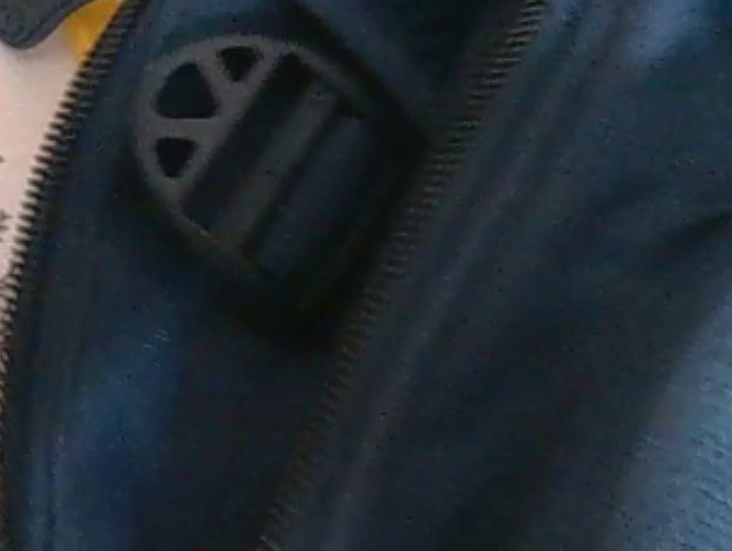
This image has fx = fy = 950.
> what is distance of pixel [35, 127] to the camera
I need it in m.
Roughly 0.159 m from the viewpoint.
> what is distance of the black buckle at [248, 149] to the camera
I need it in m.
Roughly 0.121 m from the viewpoint.
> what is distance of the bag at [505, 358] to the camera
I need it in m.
Roughly 0.107 m from the viewpoint.
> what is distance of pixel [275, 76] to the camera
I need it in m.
Roughly 0.122 m from the viewpoint.
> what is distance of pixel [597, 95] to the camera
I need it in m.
Roughly 0.113 m from the viewpoint.
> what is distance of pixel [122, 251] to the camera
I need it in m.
Roughly 0.116 m from the viewpoint.
